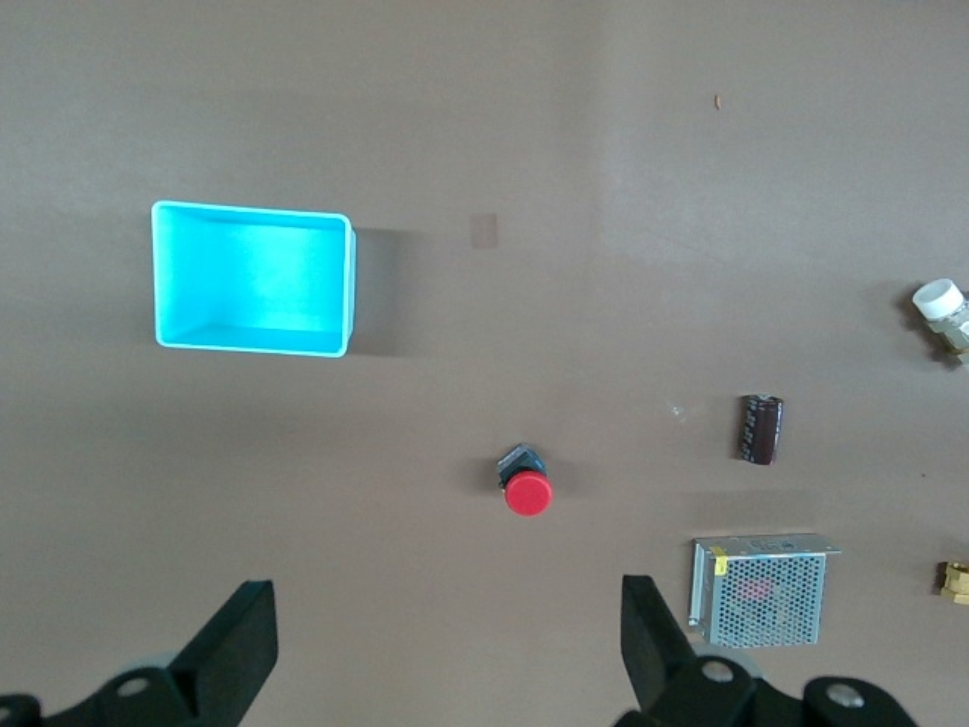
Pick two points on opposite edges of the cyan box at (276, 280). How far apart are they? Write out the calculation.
Real size ≈ 15.0 cm
Edges: (154, 273), (355, 285)
Size in the image = sqrt((355 - 154)^2 + (285 - 273)^2) = 201 px
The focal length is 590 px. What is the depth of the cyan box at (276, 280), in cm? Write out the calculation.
Depth = focal length * real size / size in the image = 590 * 15.0 / 201 = 44.0 cm
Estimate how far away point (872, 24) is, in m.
0.502
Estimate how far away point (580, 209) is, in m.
0.517
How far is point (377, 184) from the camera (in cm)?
50.2
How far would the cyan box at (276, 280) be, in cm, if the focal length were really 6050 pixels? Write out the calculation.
Depth = focal length * real size / size in the image = 6050 * 15.0 / 201 = 451.5 cm
